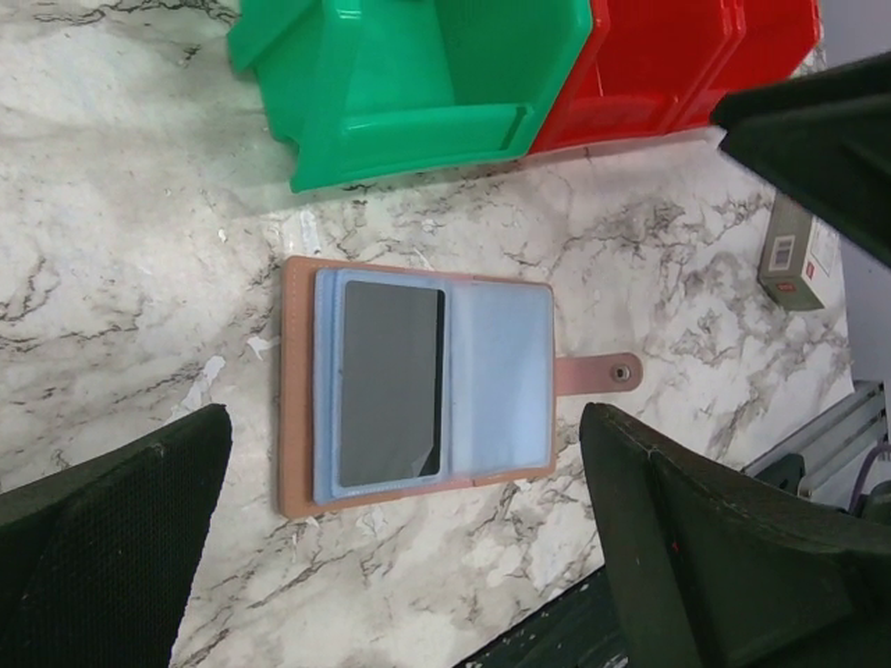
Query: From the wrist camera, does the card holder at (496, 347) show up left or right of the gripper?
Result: To line up with the card holder at (496, 347), the gripper must shift right.
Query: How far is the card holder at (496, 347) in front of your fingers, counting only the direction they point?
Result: The along-axis distance from the fingertips to the card holder at (496, 347) works out to 0.108 m.
